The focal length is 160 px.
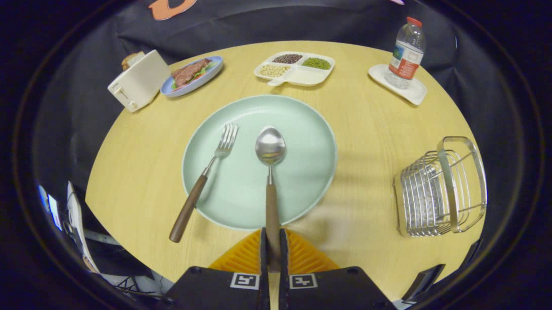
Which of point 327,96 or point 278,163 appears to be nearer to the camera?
point 278,163

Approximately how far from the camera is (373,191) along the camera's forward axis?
17.7cm

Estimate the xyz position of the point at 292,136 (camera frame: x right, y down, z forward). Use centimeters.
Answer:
(2.2, -2.9, 22.7)

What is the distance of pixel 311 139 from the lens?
0.217 metres

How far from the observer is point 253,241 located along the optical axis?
112mm

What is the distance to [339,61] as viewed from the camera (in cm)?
34.3

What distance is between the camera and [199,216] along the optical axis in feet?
0.618

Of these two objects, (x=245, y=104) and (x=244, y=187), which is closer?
(x=244, y=187)

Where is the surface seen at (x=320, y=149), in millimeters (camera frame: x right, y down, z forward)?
(57, -8, 205)

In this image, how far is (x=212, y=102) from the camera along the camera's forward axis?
0.311m

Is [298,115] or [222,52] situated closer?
[298,115]

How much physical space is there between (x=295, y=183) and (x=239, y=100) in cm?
17.3

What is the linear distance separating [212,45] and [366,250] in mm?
967

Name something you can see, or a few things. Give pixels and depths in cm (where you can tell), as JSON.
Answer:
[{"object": "red cap", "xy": [414, 22]}, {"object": "white toaster", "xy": [139, 80]}, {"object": "white divided tray", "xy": [296, 68], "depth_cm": 31.5}, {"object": "round light-wood table", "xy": [367, 121], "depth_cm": 23.3}, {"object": "brown wooden handle", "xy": [271, 207], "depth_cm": 15.4}, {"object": "white dish", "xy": [400, 86], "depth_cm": 25.5}]

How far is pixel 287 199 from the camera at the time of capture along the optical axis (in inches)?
7.15

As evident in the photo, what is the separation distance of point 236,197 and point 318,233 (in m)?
0.112

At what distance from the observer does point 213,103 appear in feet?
1.013

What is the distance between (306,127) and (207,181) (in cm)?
16.3
